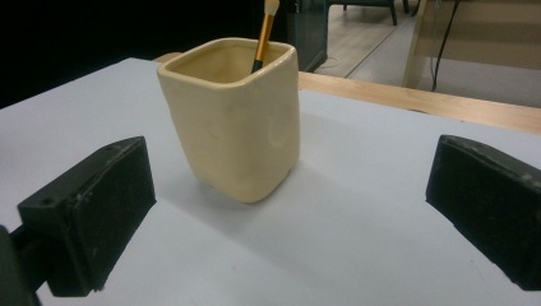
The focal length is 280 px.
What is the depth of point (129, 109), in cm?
40.1
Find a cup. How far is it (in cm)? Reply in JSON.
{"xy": [232, 117], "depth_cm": 17.7}
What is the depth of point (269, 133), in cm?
20.2
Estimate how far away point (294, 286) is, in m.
0.178
